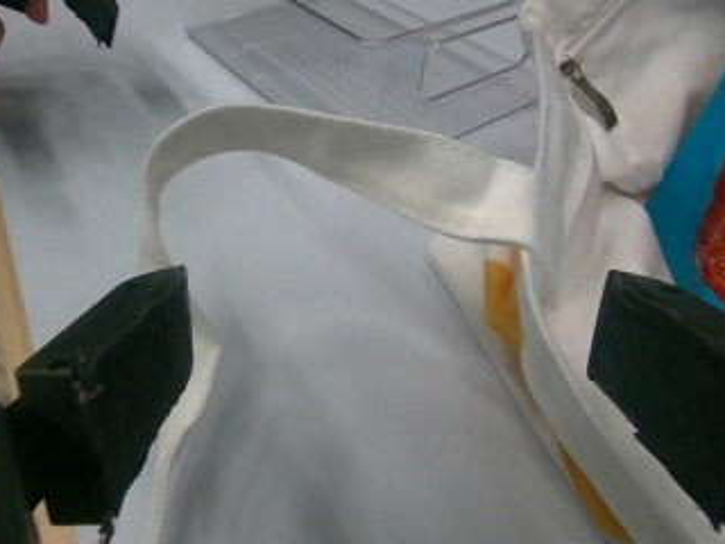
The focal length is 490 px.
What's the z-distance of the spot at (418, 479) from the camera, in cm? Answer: about 16.7 cm
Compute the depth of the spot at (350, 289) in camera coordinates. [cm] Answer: about 22.4 cm
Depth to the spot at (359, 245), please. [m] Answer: about 0.243 m
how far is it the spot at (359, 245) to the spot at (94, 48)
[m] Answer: about 0.310 m
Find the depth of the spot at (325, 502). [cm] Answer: about 16.1 cm
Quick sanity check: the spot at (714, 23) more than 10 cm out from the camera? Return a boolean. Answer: true
